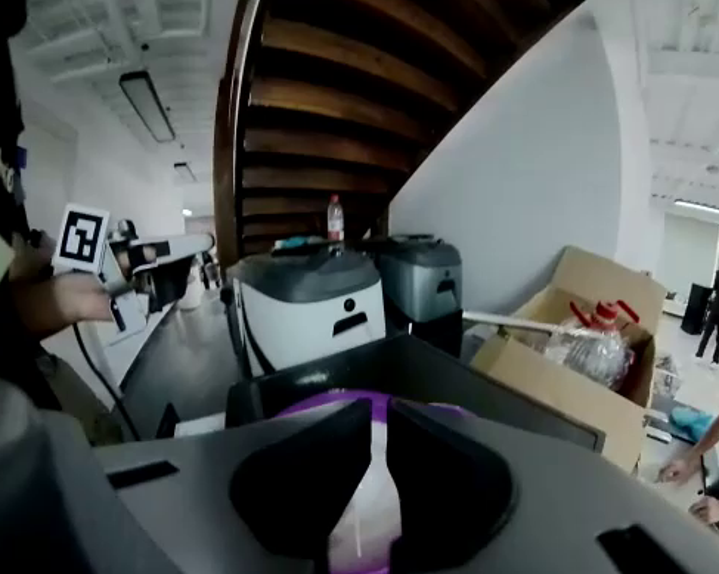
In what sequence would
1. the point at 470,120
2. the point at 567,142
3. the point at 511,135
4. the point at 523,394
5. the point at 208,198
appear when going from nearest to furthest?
the point at 523,394 → the point at 567,142 → the point at 511,135 → the point at 470,120 → the point at 208,198

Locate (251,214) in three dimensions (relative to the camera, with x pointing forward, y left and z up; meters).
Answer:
(1.528, 0.788, 0.525)

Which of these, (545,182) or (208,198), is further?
(208,198)

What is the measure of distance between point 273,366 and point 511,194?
1.443 m

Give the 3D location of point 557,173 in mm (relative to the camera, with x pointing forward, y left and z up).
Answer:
(821, -996, 598)

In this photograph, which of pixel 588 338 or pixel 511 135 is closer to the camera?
pixel 588 338

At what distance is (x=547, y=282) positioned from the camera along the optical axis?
3.261 feet

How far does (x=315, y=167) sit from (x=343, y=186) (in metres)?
0.250

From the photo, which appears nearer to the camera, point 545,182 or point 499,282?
point 545,182

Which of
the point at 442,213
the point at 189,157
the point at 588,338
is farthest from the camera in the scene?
the point at 189,157

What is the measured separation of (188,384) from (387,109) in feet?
8.498

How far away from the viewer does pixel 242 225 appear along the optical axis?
164.5 cm

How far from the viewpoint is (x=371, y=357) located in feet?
1.881

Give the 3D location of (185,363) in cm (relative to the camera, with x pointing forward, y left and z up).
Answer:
(194.7, 180.7, -76.9)

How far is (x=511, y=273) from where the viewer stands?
1160 millimetres

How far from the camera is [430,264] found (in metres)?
1.106

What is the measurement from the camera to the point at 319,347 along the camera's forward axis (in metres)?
0.707

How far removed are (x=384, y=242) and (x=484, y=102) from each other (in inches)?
42.23

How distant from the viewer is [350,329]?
2.535 ft

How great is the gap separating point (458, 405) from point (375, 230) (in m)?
1.950

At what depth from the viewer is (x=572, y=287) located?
788 mm

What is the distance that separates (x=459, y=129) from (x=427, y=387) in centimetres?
152.5

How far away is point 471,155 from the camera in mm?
1180
